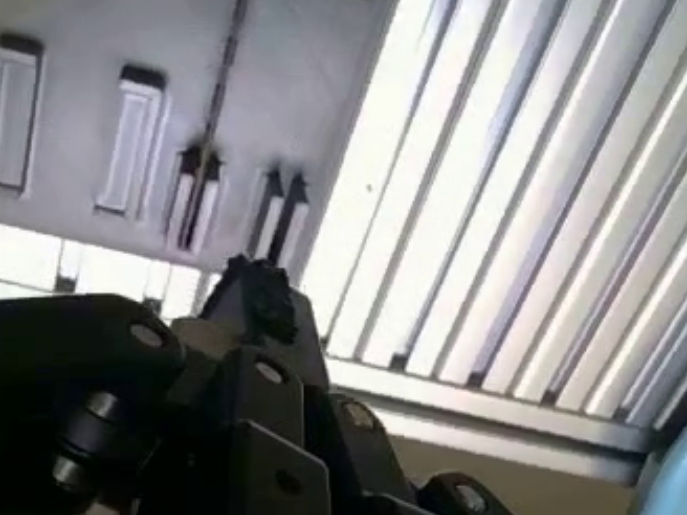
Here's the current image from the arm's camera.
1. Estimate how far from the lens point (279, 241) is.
335 millimeters
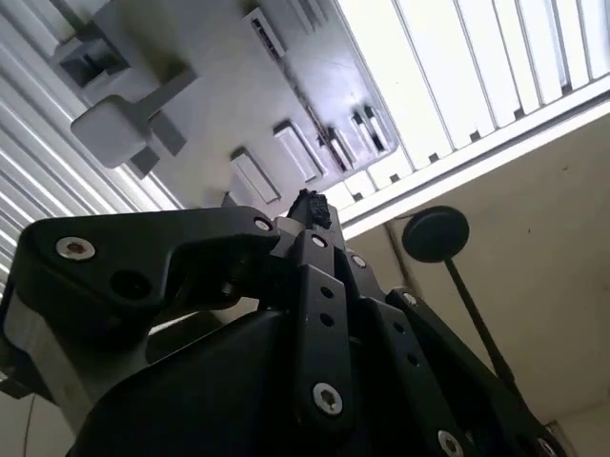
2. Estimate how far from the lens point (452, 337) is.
103 millimeters
